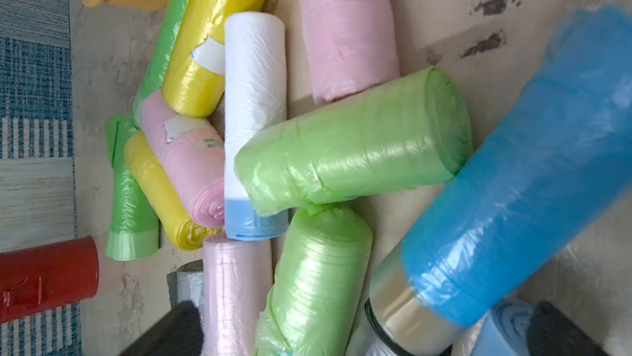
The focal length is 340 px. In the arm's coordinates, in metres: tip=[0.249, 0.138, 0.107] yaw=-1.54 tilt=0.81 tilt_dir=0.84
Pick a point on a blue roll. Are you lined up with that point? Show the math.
Blue roll: at (565, 169)
Going straight down, the gripper lands at: (447, 273)
Error right in the image ≈ 0.042 m
Error up in the image ≈ 0.041 m
Image right, in the arm's axes = (cos(yaw), sin(yaw)) = (cos(-1.54), sin(-1.54)) = (0.031, -1.000)
Image up, in the arm's axes = (-sin(yaw), cos(yaw)) = (1.000, 0.031)
Move = error right × image right + error up × image up = 0.042 × (0.031, -1.000) + 0.041 × (1.000, 0.031) = (0.042, -0.041) m
Goal = tip + move = (0.249, 0.138) + (0.042, -0.041) = (0.291, 0.097) m
Length of the move = √(0.042² + (-0.041)²) = 0.059 m
Lined up (within 0.02 m)? 0.059 ≥ 0.02, so no
